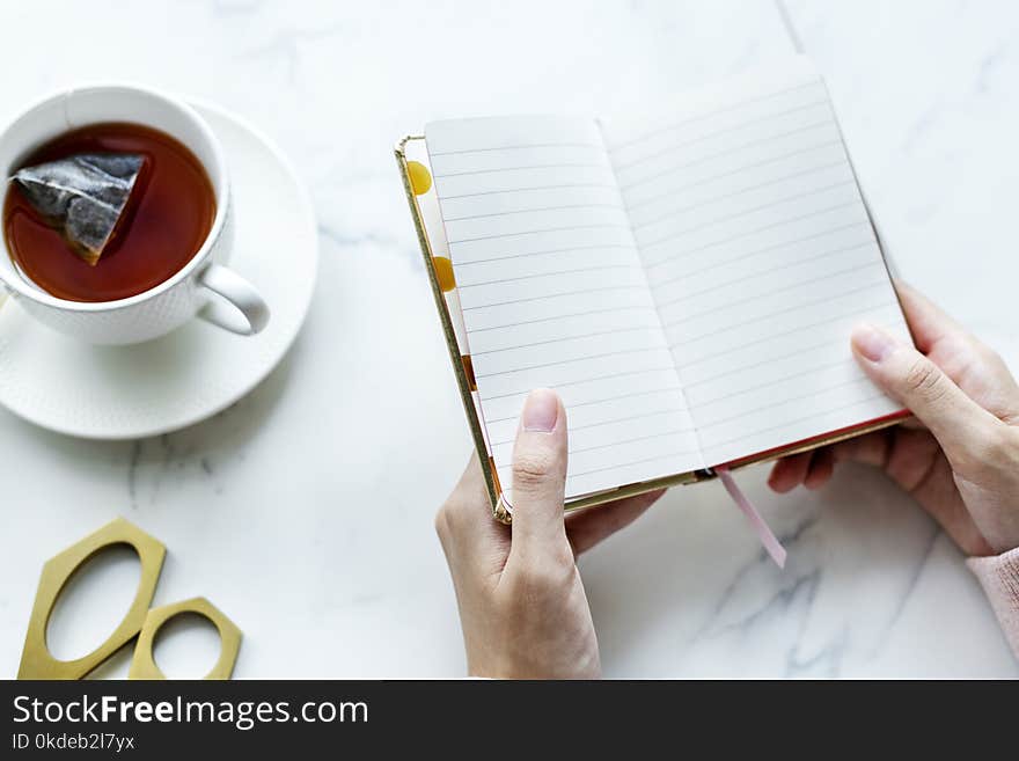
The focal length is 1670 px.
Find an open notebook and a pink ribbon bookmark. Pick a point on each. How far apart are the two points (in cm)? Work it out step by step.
Open notebook: at (658, 278), depth ~ 64.8 cm
Pink ribbon bookmark: at (753, 517), depth ~ 66.1 cm
Difference in the image plane ~ 10.1 cm
Depth difference = 66.1 - 64.8 = 1.3 cm
Total distance = sqrt(difference in the image plane**2 + depth difference**2) = sqrt(10.1**2 + 1.3**2) = 10.2 cm
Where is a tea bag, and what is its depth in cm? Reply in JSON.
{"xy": [82, 196], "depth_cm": 62.8}
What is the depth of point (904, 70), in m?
0.742
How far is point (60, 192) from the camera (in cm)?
62.7
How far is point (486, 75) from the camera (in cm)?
72.5
